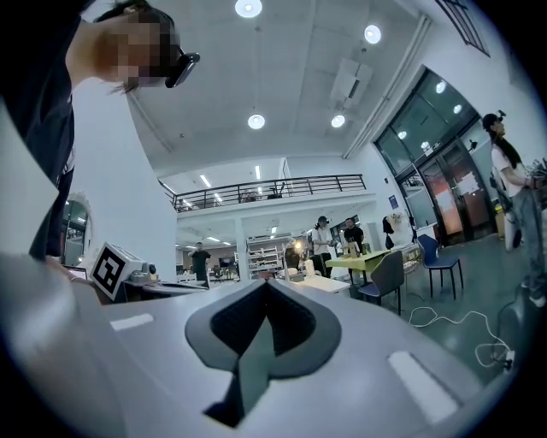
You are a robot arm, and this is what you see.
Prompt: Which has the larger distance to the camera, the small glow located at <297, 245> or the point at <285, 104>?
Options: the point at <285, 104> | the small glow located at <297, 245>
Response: the point at <285, 104>

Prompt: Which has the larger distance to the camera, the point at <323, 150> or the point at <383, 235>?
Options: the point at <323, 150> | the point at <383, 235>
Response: the point at <323, 150>

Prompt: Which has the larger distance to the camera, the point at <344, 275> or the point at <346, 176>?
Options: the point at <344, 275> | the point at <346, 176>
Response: the point at <346, 176>

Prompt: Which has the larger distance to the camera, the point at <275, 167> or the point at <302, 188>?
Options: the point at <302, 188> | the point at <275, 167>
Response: the point at <275, 167>

